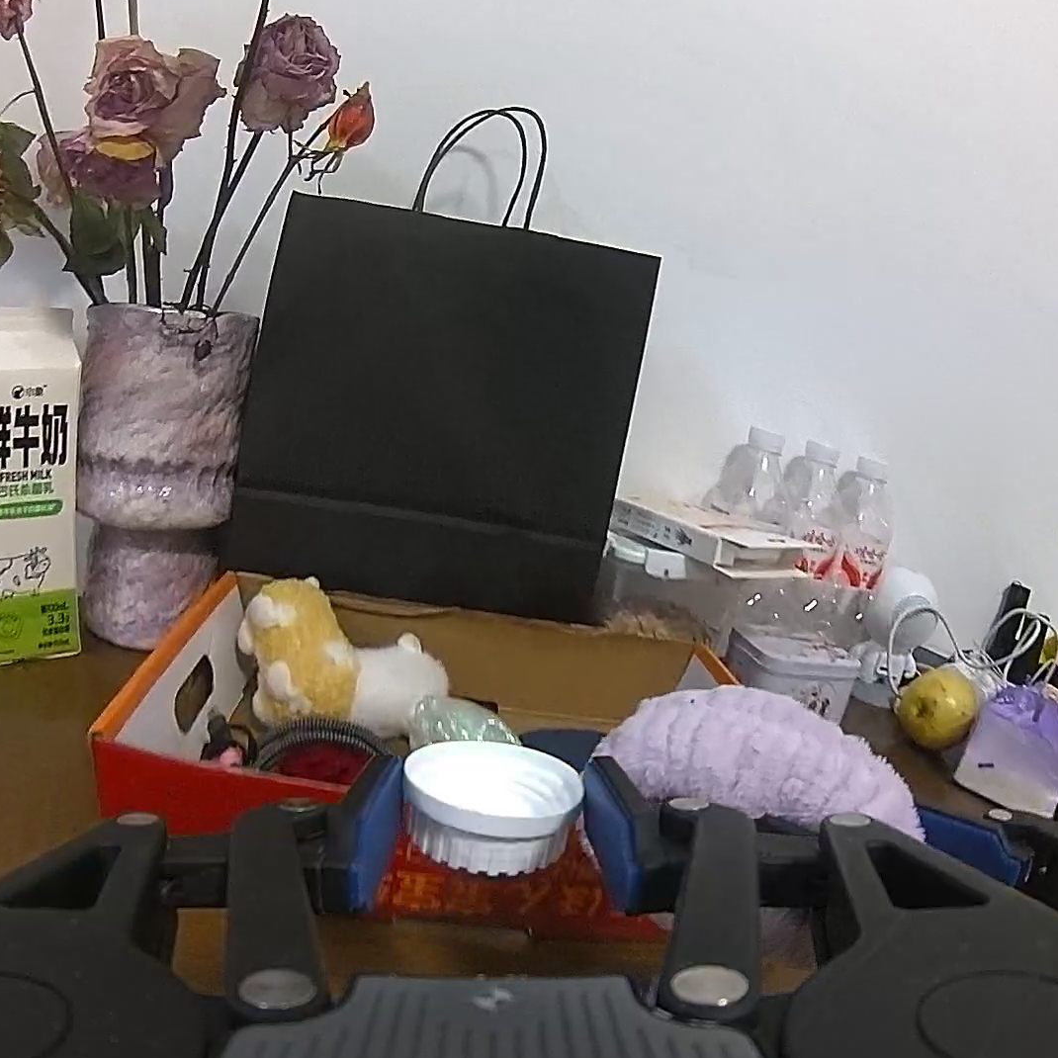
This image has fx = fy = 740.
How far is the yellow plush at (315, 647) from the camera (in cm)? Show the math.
Physical size ~ 5.4 cm
Edges: (257, 662), (347, 640)
Apparent size = sqrt((347 - 257)**2 + (662 - 640)**2) = 93 px
Depth = focal length * physical size / apparent size = 740 * 5.4 / 93 = 43.0 cm
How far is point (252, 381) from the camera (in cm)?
44.0
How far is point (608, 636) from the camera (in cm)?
49.1
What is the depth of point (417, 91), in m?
0.482
